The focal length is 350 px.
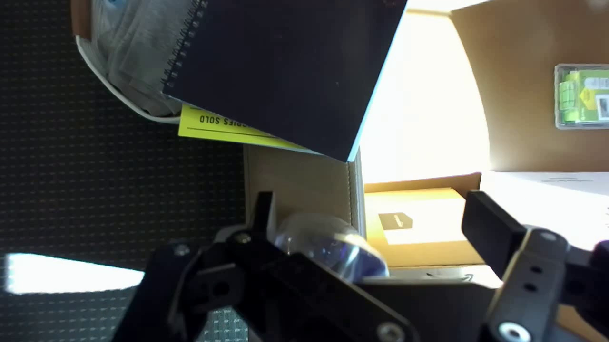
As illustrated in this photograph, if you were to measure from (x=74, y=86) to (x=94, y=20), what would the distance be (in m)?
0.36

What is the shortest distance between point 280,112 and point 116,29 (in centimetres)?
62.0

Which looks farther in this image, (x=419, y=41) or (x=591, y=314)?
(x=419, y=41)

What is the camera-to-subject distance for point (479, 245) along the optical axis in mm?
147

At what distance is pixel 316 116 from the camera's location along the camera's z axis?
0.27 meters

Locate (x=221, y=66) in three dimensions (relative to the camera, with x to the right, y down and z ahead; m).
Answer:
(-0.065, -0.081, 0.267)

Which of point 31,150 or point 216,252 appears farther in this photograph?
point 31,150

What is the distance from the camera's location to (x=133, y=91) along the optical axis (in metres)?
0.69

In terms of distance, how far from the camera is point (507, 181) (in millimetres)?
516

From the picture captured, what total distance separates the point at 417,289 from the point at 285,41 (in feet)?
0.74

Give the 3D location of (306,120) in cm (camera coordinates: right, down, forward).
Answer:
(0.0, -3.9, 26.6)

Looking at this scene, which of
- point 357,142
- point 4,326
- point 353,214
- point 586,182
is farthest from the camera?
point 4,326

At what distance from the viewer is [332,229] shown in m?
0.27

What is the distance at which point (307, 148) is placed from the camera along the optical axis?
26.5 centimetres

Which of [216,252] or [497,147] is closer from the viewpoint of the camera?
[216,252]

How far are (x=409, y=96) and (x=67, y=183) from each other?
0.93 m

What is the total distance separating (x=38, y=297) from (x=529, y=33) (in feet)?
4.14

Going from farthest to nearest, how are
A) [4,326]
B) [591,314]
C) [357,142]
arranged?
[4,326] → [357,142] → [591,314]

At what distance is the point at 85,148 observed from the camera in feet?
3.19

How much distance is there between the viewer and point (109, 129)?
0.98 metres

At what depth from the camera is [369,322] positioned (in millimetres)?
72

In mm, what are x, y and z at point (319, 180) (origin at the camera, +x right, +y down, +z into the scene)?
(11, 7, 302)

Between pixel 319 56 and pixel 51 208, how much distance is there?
1.01 metres
